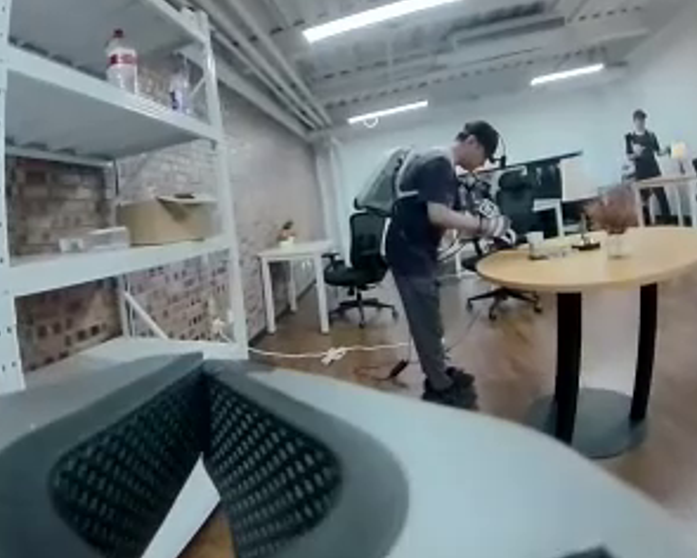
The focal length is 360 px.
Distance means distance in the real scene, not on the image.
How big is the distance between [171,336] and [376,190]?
4.623ft

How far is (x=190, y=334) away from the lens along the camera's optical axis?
2.067 m

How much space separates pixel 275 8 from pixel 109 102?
9.196ft

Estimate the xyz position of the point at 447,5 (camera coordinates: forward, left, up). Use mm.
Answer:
(2852, -1125, 2372)

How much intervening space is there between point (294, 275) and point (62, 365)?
10.957 feet

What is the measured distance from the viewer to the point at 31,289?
0.456 metres

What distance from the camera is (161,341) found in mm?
1382

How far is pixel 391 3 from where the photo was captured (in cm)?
204.0

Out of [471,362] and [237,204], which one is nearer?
[471,362]

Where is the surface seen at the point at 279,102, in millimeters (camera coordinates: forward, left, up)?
(4387, 805, 2341)

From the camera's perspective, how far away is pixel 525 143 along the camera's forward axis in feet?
17.818

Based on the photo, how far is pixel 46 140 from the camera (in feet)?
2.709

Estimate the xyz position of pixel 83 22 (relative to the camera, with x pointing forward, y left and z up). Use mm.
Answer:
(776, 865, 877)

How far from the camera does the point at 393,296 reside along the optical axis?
4349mm

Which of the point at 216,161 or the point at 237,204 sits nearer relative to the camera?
the point at 216,161

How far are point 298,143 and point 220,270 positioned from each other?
11.728ft

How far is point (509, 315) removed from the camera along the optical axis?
319.8cm

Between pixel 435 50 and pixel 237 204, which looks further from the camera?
pixel 435 50

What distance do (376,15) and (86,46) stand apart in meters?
1.979

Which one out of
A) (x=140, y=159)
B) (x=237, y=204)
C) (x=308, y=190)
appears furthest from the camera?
(x=308, y=190)

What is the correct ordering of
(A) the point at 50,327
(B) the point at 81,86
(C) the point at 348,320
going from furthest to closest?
1. (C) the point at 348,320
2. (A) the point at 50,327
3. (B) the point at 81,86

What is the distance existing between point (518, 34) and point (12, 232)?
16.436 feet

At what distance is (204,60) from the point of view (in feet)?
3.795
